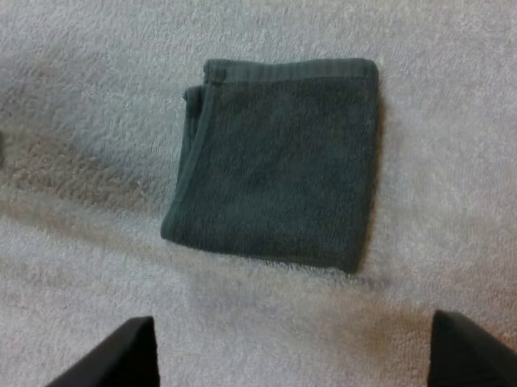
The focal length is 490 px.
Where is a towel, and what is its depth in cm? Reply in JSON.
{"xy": [275, 185], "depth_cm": 35.9}
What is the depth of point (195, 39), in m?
0.387
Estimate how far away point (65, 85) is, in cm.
41.5
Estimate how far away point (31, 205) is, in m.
0.413
